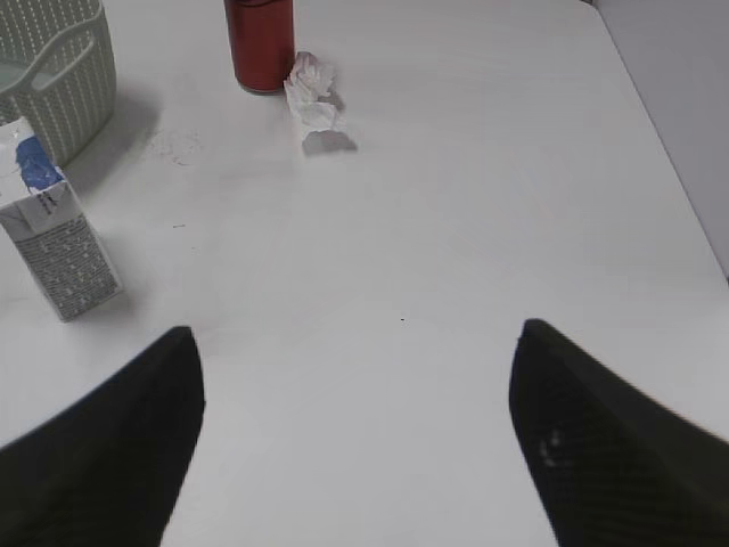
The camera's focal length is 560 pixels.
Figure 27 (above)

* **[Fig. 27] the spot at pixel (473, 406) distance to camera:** 32.5 cm
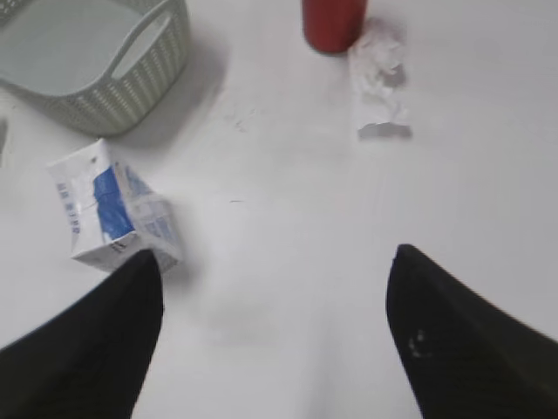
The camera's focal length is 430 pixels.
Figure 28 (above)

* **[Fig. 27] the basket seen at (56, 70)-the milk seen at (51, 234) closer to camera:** the milk
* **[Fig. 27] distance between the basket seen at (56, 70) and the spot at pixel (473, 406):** 34.7 cm
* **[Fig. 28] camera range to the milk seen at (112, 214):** 23.3 cm
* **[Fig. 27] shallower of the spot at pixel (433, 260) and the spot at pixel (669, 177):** the spot at pixel (433, 260)
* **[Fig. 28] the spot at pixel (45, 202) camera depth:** 34.2 cm
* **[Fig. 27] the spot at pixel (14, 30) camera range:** 47.7 cm
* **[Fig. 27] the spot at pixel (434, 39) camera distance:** 55.9 cm
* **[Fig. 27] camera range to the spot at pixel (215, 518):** 28.2 cm
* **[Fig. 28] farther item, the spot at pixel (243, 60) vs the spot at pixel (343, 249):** the spot at pixel (243, 60)
